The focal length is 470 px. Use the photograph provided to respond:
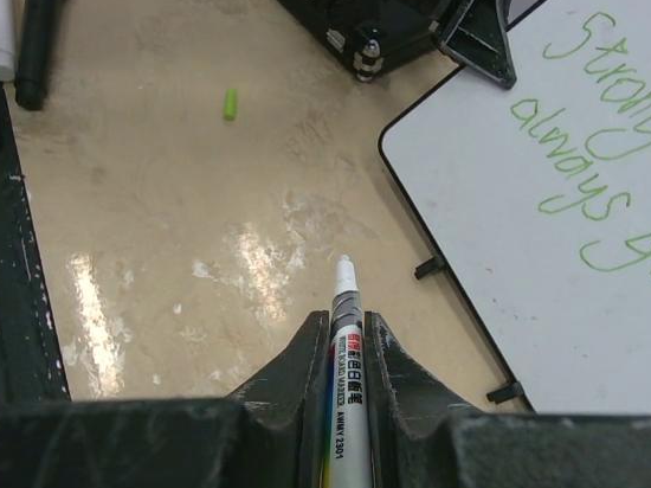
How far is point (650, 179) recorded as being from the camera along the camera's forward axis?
42.0cm

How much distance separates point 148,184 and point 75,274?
0.12m

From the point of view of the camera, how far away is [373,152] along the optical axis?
59.6 cm

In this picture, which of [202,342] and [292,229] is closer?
[202,342]

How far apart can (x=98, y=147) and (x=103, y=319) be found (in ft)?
0.68

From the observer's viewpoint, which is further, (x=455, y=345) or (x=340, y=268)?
(x=455, y=345)

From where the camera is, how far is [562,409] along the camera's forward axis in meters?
0.43

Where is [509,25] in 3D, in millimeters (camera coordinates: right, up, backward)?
(188, 223, -472)

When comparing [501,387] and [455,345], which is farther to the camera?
[455,345]

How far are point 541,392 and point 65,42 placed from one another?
0.69 meters

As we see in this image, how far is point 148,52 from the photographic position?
0.62m

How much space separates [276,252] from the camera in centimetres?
51.1

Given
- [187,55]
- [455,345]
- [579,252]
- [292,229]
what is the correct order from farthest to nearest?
[187,55] → [292,229] → [455,345] → [579,252]

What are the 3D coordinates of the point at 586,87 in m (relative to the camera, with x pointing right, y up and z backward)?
(0.251, 0.151, -0.438)

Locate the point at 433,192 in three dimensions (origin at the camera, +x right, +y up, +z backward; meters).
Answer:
(0.115, 0.054, -0.490)

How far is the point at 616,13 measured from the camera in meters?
0.42

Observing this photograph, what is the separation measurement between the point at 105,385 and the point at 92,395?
13mm

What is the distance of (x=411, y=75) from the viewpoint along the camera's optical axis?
0.67 m

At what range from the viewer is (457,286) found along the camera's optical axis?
0.49m

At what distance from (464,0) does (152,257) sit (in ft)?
1.31

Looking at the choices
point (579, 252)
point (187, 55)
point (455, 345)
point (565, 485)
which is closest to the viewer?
point (565, 485)

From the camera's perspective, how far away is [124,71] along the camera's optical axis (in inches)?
23.61

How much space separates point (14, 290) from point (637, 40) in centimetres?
62.3
